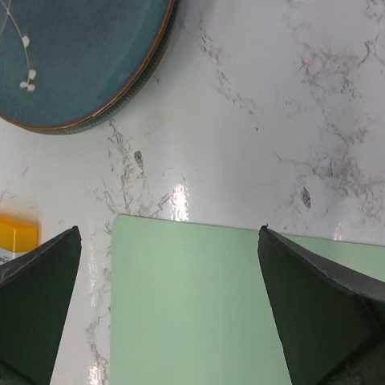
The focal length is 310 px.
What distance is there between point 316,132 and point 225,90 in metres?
0.07

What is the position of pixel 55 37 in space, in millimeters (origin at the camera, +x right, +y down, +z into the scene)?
(-111, -126, 246)

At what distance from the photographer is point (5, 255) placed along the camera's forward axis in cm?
28.4

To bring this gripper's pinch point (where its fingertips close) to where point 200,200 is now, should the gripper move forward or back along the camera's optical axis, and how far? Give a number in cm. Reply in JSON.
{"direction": "forward", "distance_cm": 9.0}

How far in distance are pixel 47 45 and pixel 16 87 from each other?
4.3 cm

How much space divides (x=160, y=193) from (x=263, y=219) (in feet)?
0.27

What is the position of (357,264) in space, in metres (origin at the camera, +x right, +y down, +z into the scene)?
(0.107, 0.046, 0.208)

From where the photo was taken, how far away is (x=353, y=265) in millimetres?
209

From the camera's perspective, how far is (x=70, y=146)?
0.894 feet

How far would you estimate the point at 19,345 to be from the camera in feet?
0.29

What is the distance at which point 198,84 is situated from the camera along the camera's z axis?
0.23 meters

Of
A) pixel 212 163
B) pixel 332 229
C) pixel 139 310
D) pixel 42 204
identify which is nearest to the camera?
pixel 332 229

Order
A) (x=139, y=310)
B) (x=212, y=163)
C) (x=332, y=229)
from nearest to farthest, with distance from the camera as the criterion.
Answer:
(x=332, y=229) < (x=212, y=163) < (x=139, y=310)

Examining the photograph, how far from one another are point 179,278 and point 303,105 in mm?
156

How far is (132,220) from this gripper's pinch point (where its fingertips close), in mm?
117

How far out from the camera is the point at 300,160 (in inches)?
8.40

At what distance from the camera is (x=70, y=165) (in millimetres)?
275

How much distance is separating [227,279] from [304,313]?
0.14m

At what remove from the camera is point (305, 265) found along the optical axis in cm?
10.0

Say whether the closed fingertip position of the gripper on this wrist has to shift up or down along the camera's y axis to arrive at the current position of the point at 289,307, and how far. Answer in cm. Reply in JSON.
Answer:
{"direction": "down", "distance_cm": 2.0}

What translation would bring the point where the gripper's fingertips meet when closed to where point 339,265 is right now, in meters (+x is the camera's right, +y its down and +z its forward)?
(0.057, 0.002, -0.048)

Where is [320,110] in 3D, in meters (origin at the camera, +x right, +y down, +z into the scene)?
(0.082, -0.053, 0.207)

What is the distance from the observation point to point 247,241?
0.23 metres

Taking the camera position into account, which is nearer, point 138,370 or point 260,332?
point 260,332

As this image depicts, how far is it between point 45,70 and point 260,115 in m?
0.17

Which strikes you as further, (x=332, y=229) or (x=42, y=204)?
(x=42, y=204)

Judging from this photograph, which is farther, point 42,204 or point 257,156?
point 42,204
